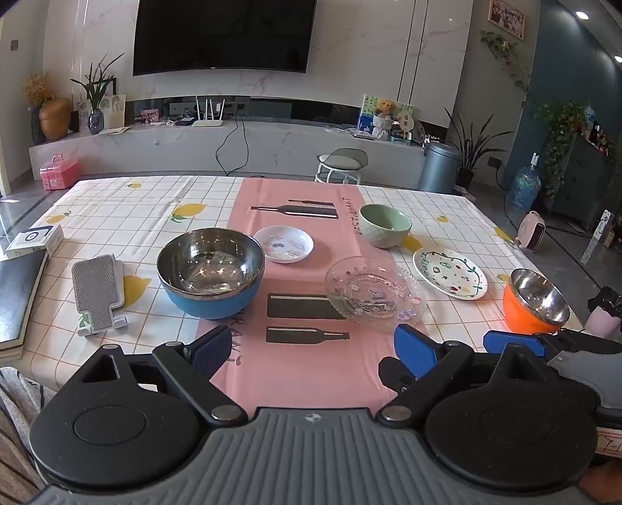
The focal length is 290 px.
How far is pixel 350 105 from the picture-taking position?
1.824m

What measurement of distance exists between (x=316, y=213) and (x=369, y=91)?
5.433 ft

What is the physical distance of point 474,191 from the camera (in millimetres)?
2204

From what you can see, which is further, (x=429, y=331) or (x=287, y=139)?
(x=287, y=139)

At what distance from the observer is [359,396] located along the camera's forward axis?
27.4 cm

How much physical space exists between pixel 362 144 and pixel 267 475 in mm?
1922

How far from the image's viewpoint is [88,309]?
0.884ft

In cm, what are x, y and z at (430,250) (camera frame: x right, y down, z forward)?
(21.9, -1.6, 50.8)

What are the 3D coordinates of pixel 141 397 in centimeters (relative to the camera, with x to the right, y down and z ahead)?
(-4.5, 3.6, 6.0)

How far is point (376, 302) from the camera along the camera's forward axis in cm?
38.8

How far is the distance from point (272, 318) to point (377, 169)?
173.7 centimetres

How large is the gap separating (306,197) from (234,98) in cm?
152.9

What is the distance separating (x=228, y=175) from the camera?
1.788m

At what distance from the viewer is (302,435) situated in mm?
55

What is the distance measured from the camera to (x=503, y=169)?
2.208 m

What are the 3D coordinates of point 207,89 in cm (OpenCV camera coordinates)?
(-71.1, -115.7, 164.4)

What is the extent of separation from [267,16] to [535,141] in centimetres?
254.2

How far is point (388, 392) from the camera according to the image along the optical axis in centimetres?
28.0

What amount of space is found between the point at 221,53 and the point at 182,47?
274mm

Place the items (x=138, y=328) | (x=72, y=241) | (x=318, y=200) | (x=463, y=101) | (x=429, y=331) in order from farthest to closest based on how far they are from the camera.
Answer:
1. (x=463, y=101)
2. (x=318, y=200)
3. (x=72, y=241)
4. (x=429, y=331)
5. (x=138, y=328)

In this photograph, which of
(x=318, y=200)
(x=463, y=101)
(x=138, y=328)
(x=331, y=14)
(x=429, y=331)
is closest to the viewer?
(x=138, y=328)

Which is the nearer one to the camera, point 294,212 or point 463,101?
point 294,212

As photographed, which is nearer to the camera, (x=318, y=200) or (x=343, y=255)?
(x=343, y=255)
